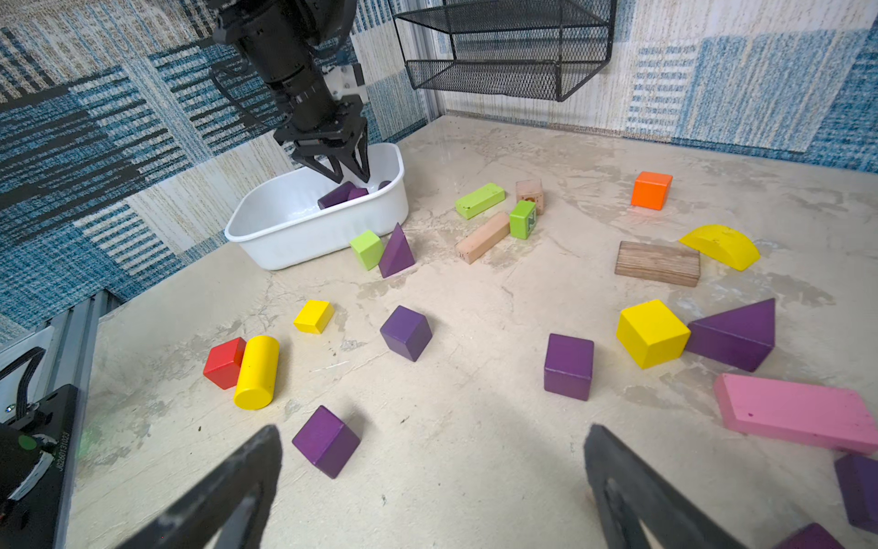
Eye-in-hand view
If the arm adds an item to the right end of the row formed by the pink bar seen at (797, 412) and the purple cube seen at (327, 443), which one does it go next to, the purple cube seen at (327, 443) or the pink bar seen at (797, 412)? the pink bar
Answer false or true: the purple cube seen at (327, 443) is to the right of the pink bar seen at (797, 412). false
